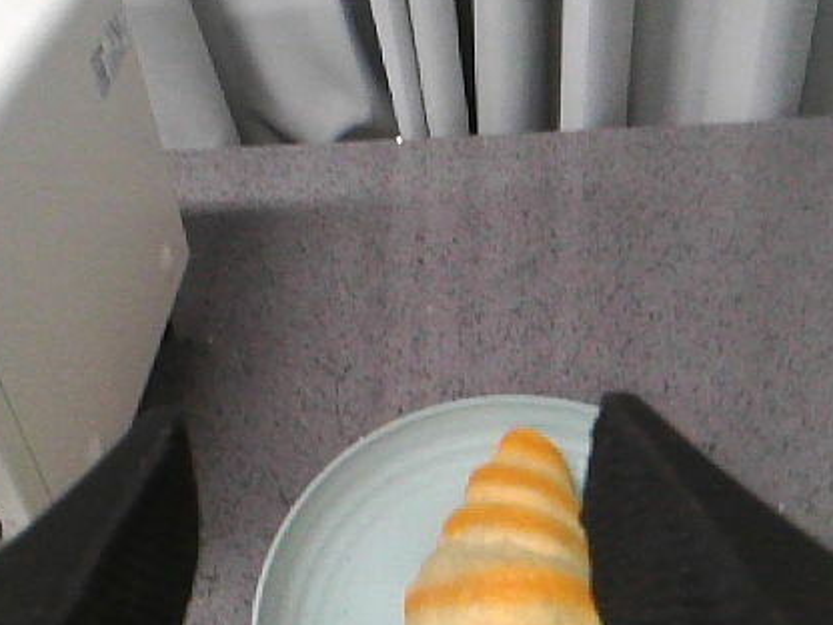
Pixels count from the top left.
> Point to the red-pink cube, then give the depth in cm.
can't see any red-pink cube
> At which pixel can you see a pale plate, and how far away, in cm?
[349, 549], 40.6 cm
